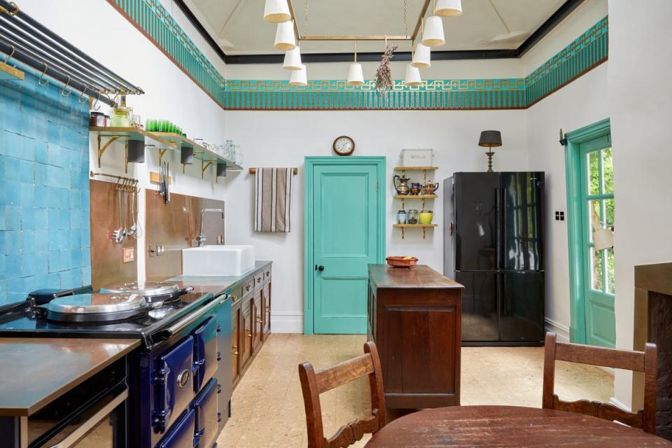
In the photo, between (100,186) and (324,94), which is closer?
(100,186)

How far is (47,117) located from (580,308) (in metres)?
4.90

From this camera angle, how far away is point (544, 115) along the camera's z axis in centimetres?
515

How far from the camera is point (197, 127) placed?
4.65m

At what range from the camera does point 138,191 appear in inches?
127

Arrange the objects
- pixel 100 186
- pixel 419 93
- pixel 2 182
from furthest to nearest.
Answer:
pixel 419 93 → pixel 100 186 → pixel 2 182

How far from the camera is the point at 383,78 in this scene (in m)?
3.44

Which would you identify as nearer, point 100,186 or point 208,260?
point 100,186

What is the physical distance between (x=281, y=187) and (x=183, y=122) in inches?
64.4

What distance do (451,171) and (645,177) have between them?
116 inches

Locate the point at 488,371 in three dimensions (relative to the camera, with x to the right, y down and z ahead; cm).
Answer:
(151, 145, 420)

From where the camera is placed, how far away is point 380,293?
3.14 metres

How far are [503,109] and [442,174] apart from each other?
3.94 ft

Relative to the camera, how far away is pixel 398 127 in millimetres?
5660

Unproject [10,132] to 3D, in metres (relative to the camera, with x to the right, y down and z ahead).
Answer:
(-1.49, -0.42, 1.95)

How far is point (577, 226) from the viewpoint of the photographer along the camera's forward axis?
4.52 metres

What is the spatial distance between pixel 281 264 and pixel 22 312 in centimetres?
375

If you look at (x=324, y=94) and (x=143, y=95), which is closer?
(x=143, y=95)

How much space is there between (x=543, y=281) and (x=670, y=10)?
3.17 metres

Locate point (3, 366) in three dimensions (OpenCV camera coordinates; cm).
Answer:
(-106, 45, 135)

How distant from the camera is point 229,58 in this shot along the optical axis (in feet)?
18.7

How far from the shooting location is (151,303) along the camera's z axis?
2145 mm

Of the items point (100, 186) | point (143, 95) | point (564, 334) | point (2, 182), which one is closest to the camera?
point (2, 182)
